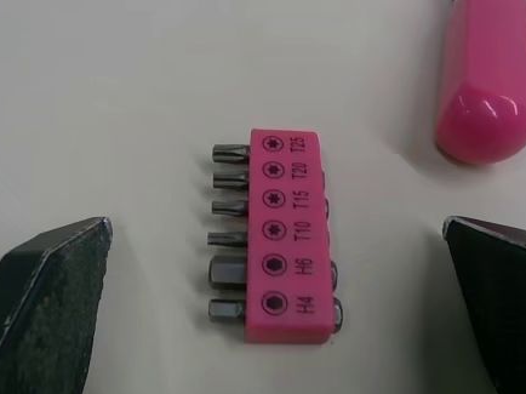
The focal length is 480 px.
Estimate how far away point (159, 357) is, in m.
0.089
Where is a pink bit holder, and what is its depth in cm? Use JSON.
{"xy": [289, 240], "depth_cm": 9.2}
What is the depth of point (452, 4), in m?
0.135
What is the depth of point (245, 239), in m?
0.098
